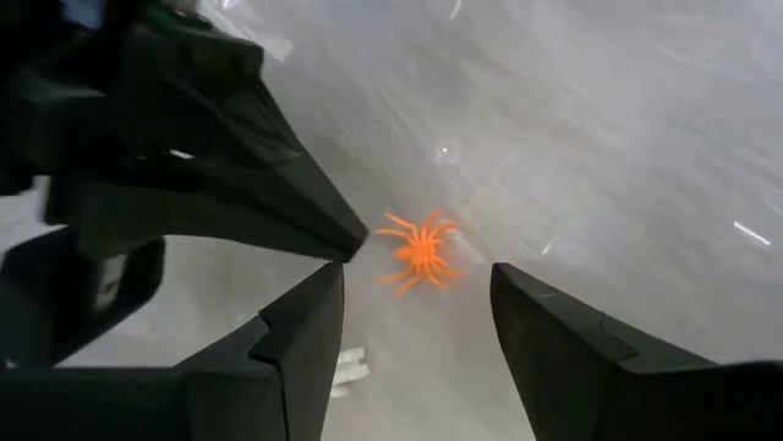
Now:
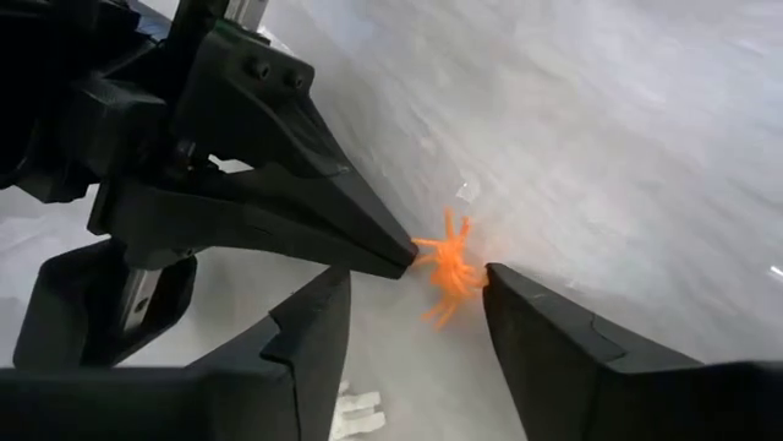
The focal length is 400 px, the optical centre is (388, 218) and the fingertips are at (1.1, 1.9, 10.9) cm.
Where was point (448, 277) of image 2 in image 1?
[425, 252]
